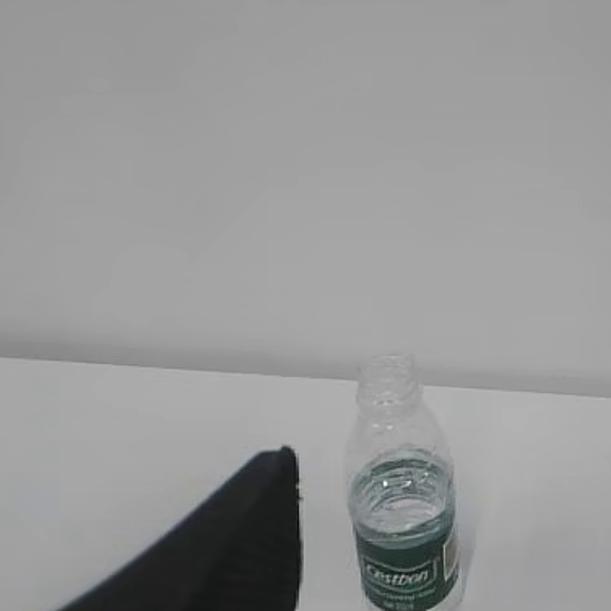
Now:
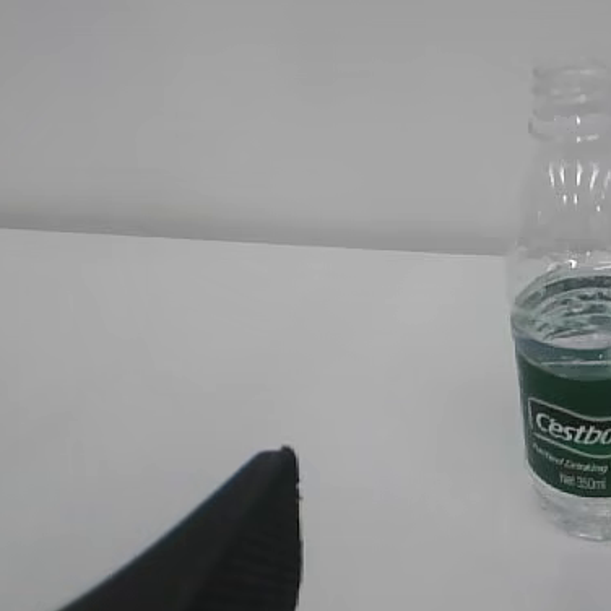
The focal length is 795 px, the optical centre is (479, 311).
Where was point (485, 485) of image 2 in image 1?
[333, 600]
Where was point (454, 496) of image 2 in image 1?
out of view
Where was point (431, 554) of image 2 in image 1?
out of view
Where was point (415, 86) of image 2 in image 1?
[265, 260]
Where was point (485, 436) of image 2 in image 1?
[332, 558]
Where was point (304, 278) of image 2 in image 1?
[175, 409]
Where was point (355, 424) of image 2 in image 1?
hidden
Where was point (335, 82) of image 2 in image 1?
[197, 253]
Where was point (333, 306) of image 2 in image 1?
[203, 439]
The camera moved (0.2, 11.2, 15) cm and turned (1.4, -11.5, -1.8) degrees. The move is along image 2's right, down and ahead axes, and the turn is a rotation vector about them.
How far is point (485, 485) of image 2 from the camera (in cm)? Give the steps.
In image 1: (333, 600)
Lens distortion: small
With the camera's turn undone = (333, 600) rotated by (-1.4, 11.5, 1.8) degrees = (484, 615)
Shift in y = 615 - 485 = 130 px
Pixels from centre = 615 - 311 = 304 px
Depth = (focal length * move down - pixels from centre * move ahead) / shift = (795 * 11.2 - 304 * 15) / 130 = (8904 - 4560) / 130 = 4344 / 130 = 33.4 cm
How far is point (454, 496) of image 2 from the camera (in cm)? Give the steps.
In image 1: out of view, so can't triangulate
Depth by eye ≈ 33.7 cm
